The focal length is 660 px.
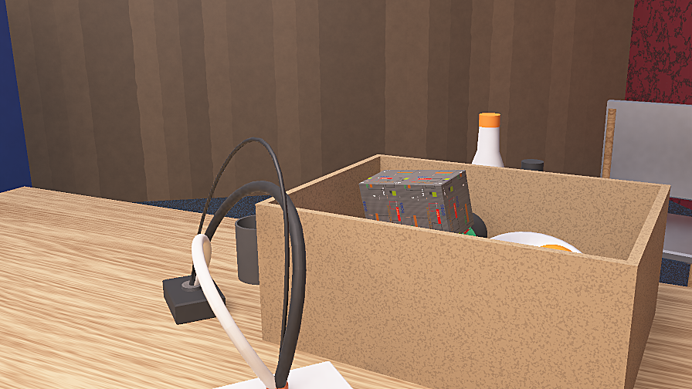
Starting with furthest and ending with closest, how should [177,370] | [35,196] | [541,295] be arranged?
[35,196] > [177,370] > [541,295]

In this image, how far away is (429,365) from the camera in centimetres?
68.3

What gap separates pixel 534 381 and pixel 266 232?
1.061 feet

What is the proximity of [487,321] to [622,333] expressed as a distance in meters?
0.121

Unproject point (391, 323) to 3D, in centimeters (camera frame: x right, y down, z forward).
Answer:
(4.7, 13.5, 69.5)

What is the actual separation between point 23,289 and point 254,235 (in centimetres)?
34.3

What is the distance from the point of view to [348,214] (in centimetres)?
92.3

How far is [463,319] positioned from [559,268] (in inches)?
4.44

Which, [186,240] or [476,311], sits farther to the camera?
[186,240]

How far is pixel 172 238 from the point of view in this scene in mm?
1158

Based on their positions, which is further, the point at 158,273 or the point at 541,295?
the point at 158,273

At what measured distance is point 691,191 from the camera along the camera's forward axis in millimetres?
2294

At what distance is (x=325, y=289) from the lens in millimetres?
727

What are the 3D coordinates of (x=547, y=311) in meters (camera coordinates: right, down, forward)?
(0.184, 0.107, 0.604)

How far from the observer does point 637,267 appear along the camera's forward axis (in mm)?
555

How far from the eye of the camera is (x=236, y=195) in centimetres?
71.4

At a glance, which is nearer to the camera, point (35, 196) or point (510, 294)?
point (510, 294)

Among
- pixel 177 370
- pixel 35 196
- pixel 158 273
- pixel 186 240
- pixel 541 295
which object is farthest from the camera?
pixel 35 196

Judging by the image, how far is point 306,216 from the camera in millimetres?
716

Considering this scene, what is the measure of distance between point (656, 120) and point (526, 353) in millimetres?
1959

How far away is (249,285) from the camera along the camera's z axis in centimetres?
95.2

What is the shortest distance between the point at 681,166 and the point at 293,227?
6.992 ft

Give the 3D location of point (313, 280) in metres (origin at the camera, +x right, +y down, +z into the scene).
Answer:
(-0.035, 0.095, 0.733)
